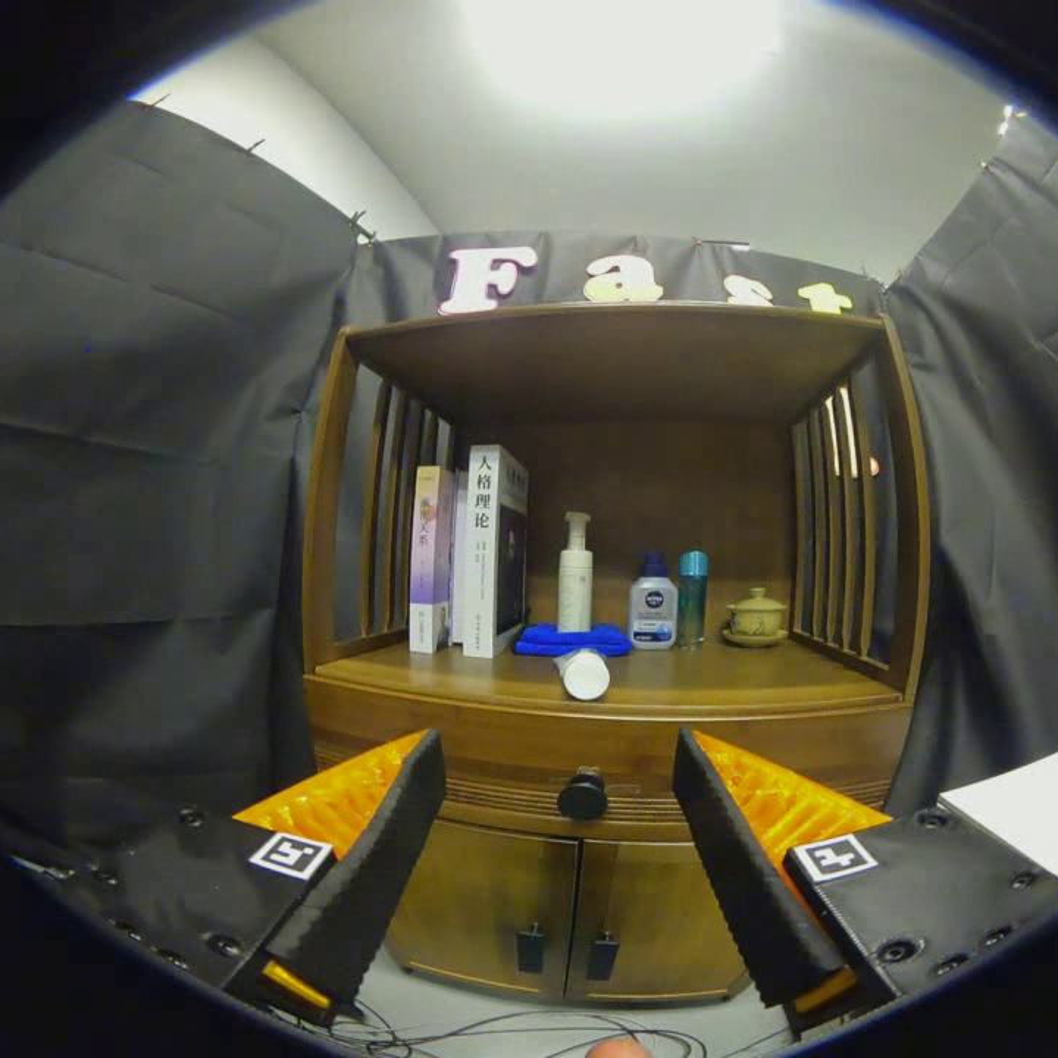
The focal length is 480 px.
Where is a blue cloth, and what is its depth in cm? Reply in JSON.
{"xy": [544, 644], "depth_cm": 54.0}
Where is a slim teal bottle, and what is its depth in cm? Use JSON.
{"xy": [695, 563], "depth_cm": 59.4}
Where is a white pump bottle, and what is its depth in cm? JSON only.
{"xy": [578, 560], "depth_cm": 60.8}
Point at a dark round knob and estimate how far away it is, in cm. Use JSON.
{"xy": [584, 795], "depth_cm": 31.4}
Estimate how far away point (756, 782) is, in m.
0.106
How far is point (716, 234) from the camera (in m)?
1.596
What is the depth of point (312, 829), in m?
0.077
